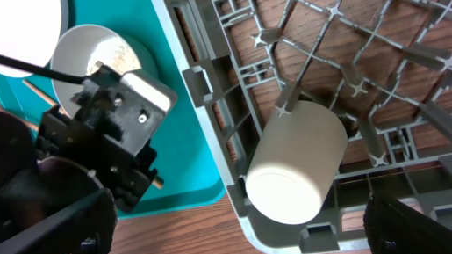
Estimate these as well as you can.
What is the separation between the fingertips and the rice bowl at (92, 44)?
(A) 23 inches
(B) 12 inches

(B)

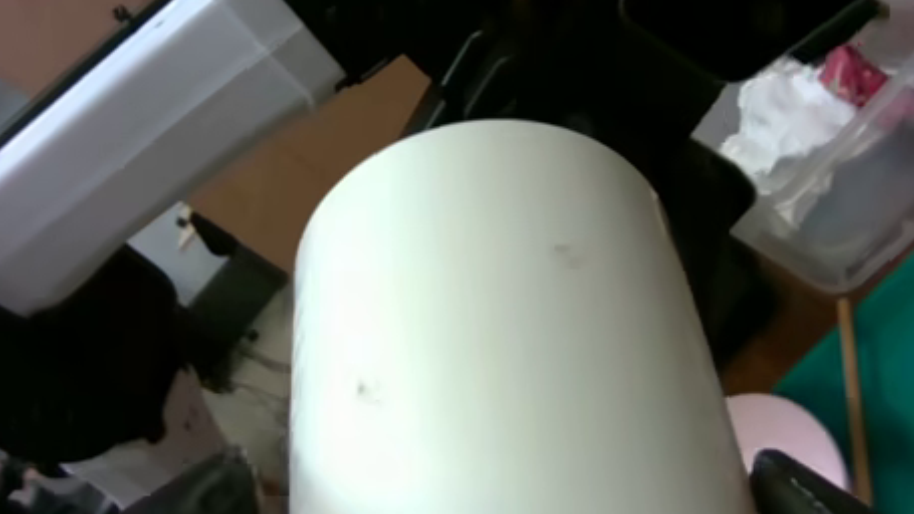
What is the separation between the fingertips and the cup at (505, 386)? Round it.

1 inch

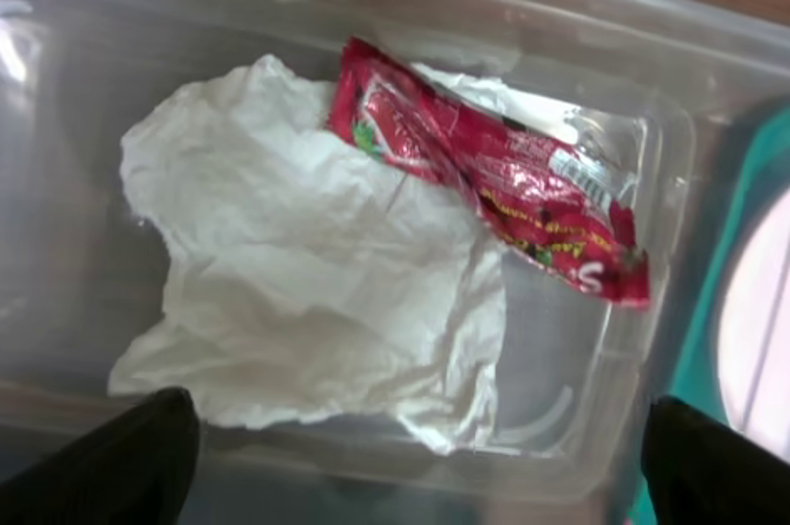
What is the separation between the fingertips and the crumpled napkin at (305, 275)?
(A) 3 inches
(B) 4 inches
(C) 2 inches
(D) 1 inch

(B)

